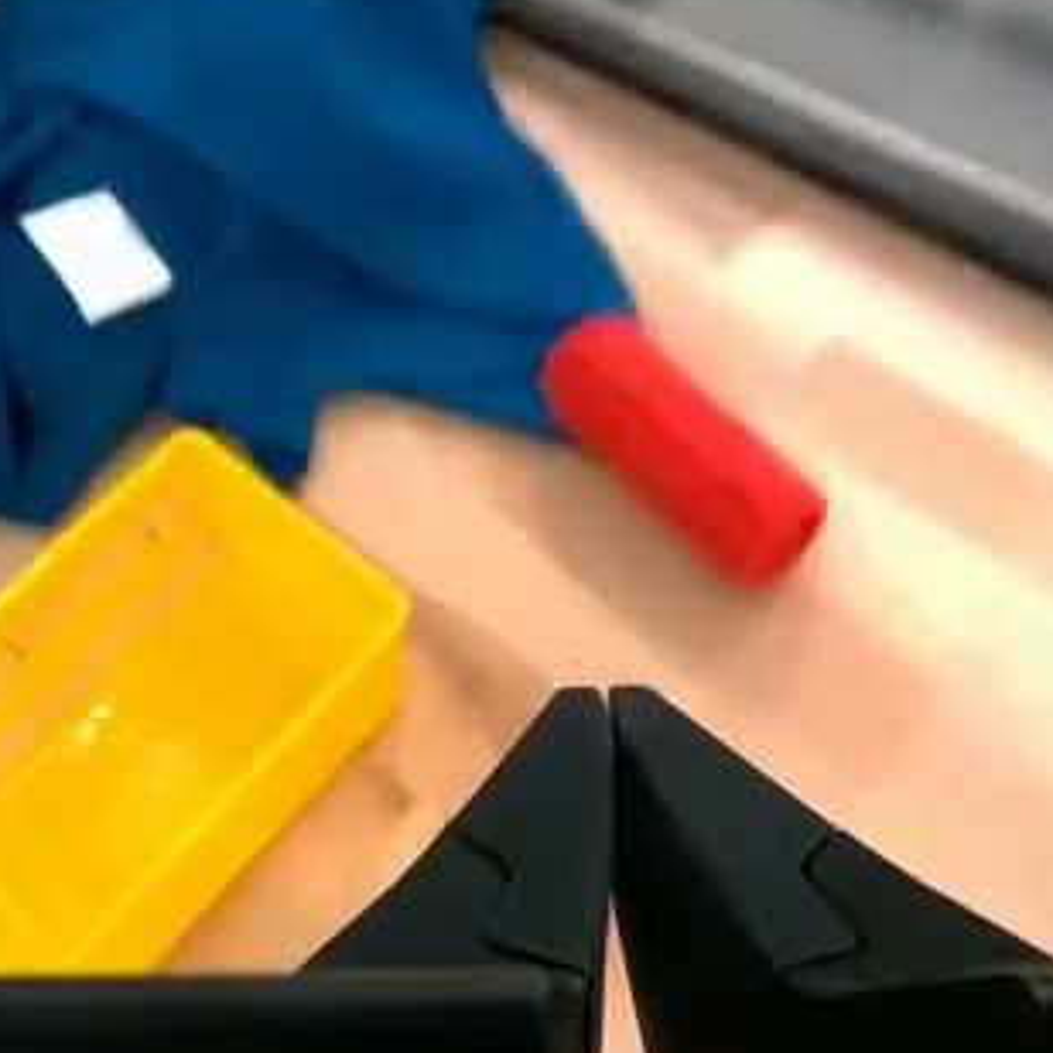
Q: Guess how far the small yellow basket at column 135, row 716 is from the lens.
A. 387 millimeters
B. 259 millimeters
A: A
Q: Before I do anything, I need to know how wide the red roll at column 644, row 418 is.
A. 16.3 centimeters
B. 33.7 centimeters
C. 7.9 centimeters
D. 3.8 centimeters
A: D
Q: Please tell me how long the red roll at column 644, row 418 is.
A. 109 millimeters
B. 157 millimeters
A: A
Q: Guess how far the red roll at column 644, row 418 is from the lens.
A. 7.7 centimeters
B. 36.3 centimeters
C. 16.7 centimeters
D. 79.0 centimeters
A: B
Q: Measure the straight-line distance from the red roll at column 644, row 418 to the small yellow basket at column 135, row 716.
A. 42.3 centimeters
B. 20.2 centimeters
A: B
